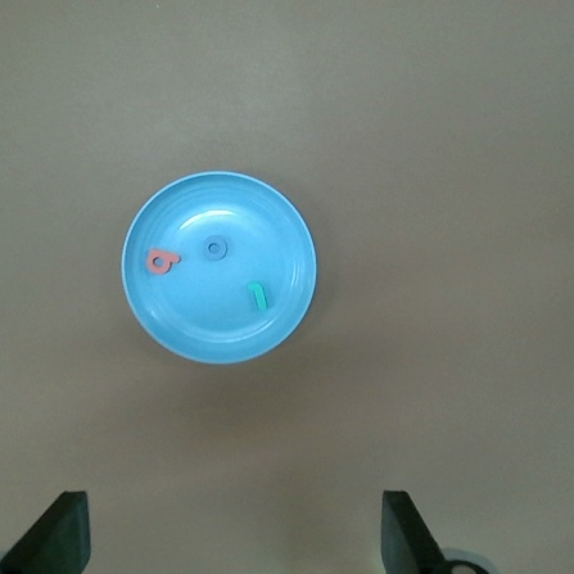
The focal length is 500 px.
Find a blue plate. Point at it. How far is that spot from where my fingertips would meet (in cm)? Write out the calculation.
Where the fingertips would meet: at (237, 501), depth ≈ 16.4 cm
Blue plate: at (217, 256), depth ≈ 52.1 cm
Ahead = object depth - fingertip depth = 52.1 - 16.4 = 35.7 cm
Right of the fingertips ≈ -4.3 cm
Down from the fingertips ≈ -12.2 cm
Straight-line distance = sqrt(ahead^2 + right^2 + down^2) = sqrt(35.7^2 + (-4.3)^2 + (-12.2)^2) = 38.0 cm
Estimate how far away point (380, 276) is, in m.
0.546
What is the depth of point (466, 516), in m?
0.624
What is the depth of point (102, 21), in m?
0.471
